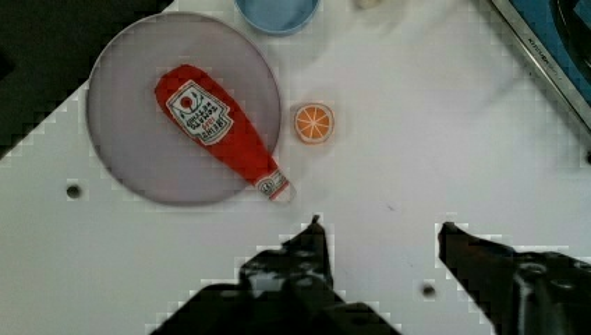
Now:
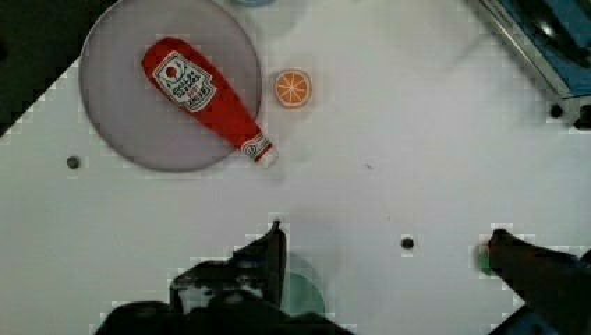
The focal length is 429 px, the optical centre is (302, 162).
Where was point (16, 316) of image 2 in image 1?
out of view
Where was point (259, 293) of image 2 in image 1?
on the gripper
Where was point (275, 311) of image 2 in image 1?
on the gripper
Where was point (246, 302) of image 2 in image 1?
on the gripper
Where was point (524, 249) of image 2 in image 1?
on the gripper
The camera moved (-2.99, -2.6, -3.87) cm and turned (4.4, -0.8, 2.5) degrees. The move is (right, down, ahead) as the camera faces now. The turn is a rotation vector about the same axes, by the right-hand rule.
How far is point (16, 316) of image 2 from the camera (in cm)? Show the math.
Match in image 1: out of view, so can't triangulate
Estimated depth: about 57.6 cm
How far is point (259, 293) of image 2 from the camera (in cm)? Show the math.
Match in image 1: it moves with the camera, so can't triangulate
Estimated depth: about 10.8 cm
